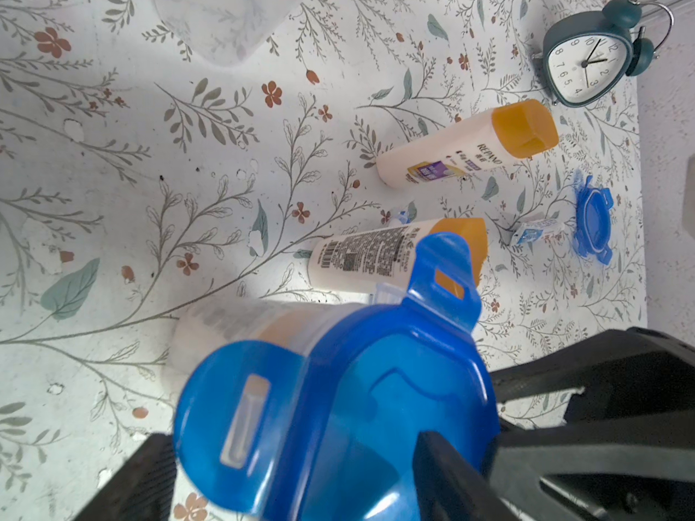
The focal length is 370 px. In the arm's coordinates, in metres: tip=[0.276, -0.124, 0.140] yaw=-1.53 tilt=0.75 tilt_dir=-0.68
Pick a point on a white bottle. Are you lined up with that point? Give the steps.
White bottle: pixel (456, 154)
Where the gripper would land if it went straight down: (304, 452)
Error right in the image ≈ 0.157 m
Error up in the image ≈ 0.117 m
Image right, in the arm's axes = (cos(yaw), sin(yaw)) = (cos(-1.53), sin(-1.53)) = (0.041, -0.999)
Image up, in the arm's axes = (-sin(yaw), cos(yaw)) = (0.999, 0.041)
Move = error right × image right + error up × image up = 0.157 × (0.041, -0.999) + 0.117 × (0.999, 0.041) = (0.123, -0.152) m
Goal = tip + move = (0.276, -0.124) + (0.123, -0.152) = (0.399, -0.276) m
Length of the move = √(0.123² + (-0.152)²) = 0.196 m
Lined up (within 0.02 m)? 0.196 ≥ 0.02, so no
